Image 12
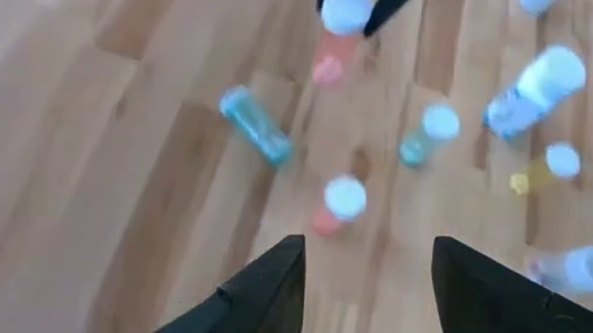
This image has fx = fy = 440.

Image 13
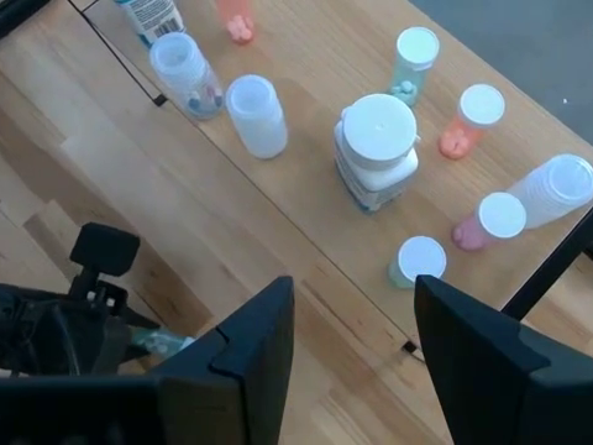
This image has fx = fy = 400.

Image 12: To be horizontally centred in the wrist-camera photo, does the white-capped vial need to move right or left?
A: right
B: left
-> B: left
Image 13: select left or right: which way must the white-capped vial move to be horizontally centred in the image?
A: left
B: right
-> B: right
